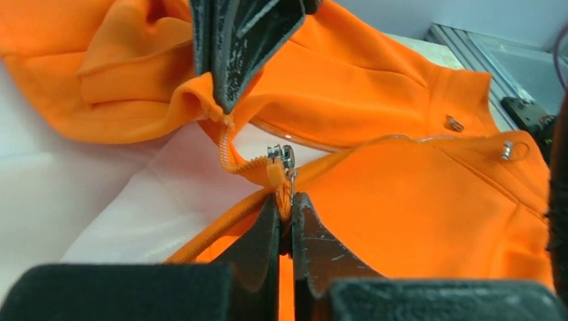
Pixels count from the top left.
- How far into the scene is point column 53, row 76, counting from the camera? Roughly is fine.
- 32 centimetres
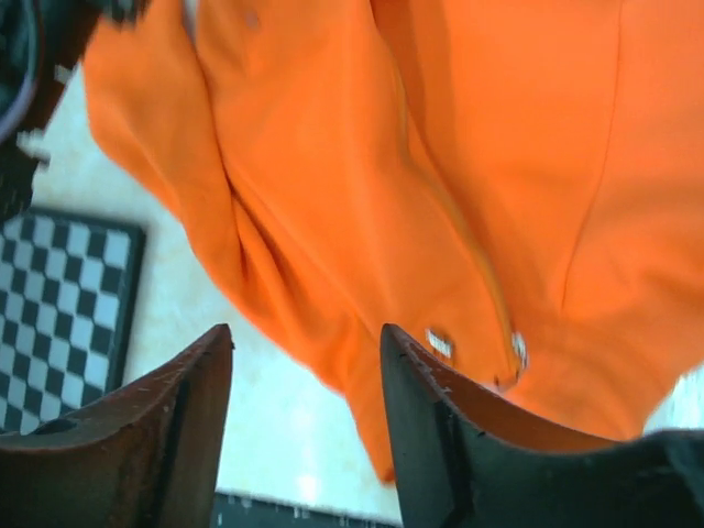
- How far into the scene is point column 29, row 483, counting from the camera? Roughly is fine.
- 4 centimetres
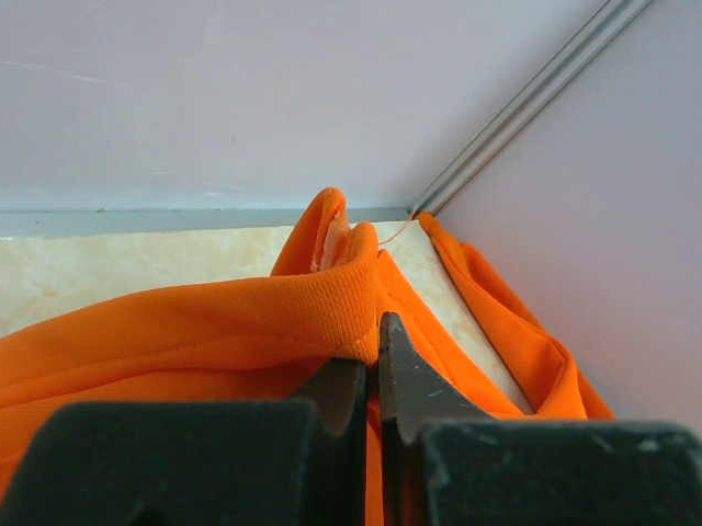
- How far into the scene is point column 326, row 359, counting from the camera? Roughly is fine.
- 11 centimetres
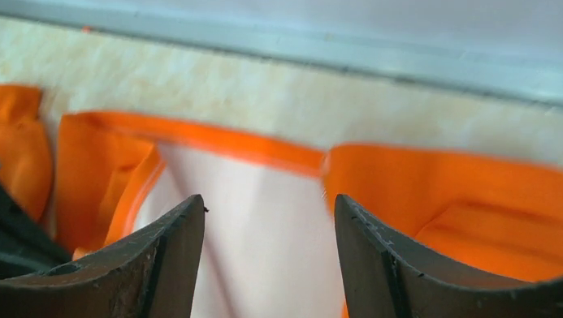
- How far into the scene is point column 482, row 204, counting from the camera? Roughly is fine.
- 19 centimetres
